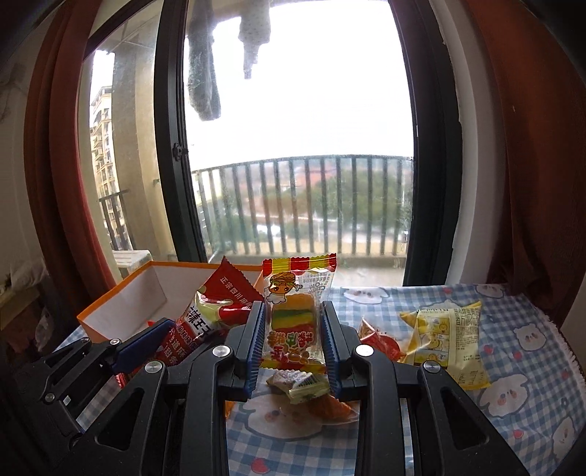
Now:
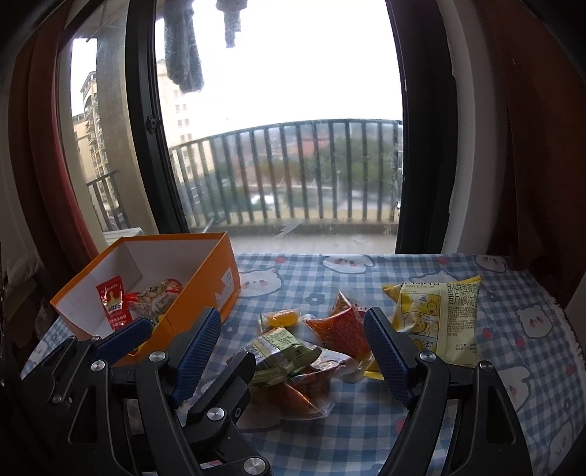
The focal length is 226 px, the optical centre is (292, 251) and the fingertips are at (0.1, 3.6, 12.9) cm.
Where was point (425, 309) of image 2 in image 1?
[437, 329]
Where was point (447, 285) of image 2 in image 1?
[454, 310]
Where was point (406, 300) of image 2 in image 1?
[422, 323]
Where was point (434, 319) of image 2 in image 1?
[446, 337]
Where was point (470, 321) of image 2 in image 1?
[474, 337]
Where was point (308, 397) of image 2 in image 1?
[349, 405]
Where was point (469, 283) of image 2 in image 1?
[471, 308]
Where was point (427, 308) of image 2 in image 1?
[439, 328]
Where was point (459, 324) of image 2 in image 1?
[465, 340]
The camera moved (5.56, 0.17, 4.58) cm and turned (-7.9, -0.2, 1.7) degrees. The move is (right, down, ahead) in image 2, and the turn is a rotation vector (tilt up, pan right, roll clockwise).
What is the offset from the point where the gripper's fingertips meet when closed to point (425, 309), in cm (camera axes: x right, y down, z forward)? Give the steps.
Same point in image 1: (437, 329)
Lens distortion: too large to triangulate
Depth by eye ≈ 22.0 cm
Right of the camera ≈ 15.2 cm
Down from the camera ≈ 6.6 cm
From the fingertips = (right, down, depth) − fingertips = (15.2, 6.6, 22.0) − (0.1, 3.6, 12.9) = (15.1, 3.0, 9.1) cm
Between the fingers? no
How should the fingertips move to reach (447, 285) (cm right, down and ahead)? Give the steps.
Same point in image 1: (454, 310)
Lens distortion: too large to triangulate
Depth by eye ≈ 23.6 cm
Right of the camera ≈ 19.8 cm
Down from the camera ≈ 4.3 cm
From the fingertips = (right, down, depth) − fingertips = (19.8, 4.3, 23.6) − (0.1, 3.6, 12.9) = (19.7, 0.7, 10.7) cm
Between the fingers? no
